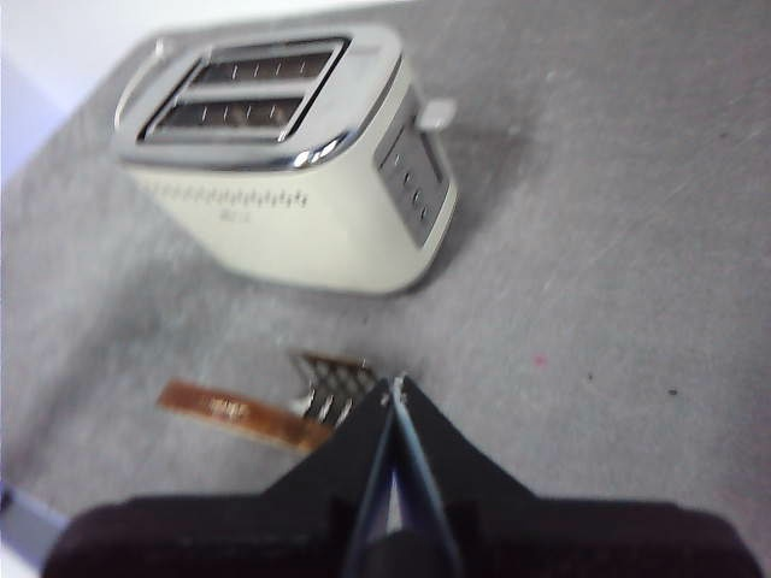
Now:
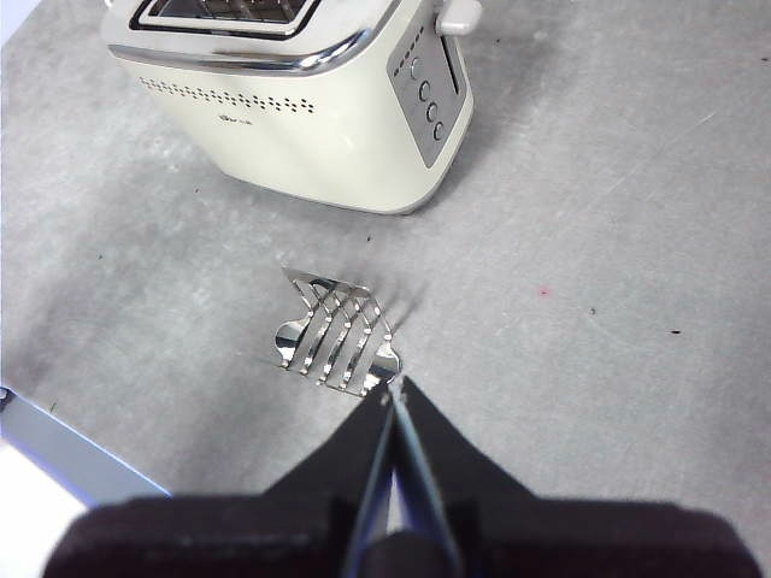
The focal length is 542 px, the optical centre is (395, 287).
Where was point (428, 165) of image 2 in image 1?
[418, 246]
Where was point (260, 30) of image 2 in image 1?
[256, 137]
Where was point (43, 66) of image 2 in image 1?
[55, 180]
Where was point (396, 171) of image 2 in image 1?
[389, 253]
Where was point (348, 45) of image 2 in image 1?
[336, 143]
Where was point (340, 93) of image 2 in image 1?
[332, 183]
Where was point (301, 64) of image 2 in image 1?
[294, 163]
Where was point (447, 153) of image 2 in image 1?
[436, 235]
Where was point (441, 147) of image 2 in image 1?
[429, 230]
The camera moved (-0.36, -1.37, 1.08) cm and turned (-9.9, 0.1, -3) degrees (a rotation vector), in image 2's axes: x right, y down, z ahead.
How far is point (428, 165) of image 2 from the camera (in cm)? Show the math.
Match in image 1: (418, 246)
Lens distortion: small
Corrected for the turn = (418, 246) rotated by (9.9, -0.1, 3) degrees = (422, 151)
Parallax in y = 151 - 165 = -14 px
Pixels from centre = 151 - 287 = -136 px
Depth = (focal length · move down - pixels from centre · move ahead) / parallax = (542 · (-1.37) - (-136) · 1.08) / (-14) = (-742.54 - (-146.88)) / (-14) = -595.66 / (-14) = 42.5 cm
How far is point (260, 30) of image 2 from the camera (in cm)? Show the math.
Match in image 1: (256, 137)
Lens distortion: small
Corrected for the turn = (256, 137) rotated by (9.9, -0.1, 3) degrees = (257, 22)
Parallax in y = 22 - 30 = -8 px, too small to triangulate
Estimated depth ≈ 33.9 cm
